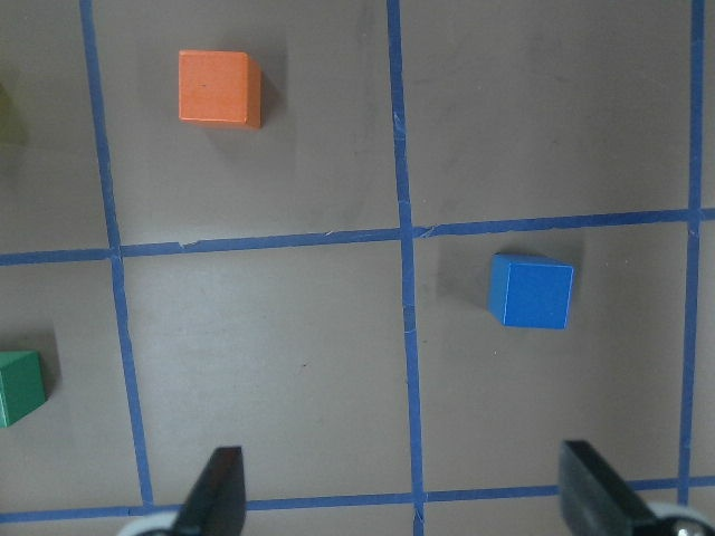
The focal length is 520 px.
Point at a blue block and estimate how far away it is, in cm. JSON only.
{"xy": [530, 293], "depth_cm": 38.4}
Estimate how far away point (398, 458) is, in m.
0.458
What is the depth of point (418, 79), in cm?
41.0
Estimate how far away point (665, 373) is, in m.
0.444
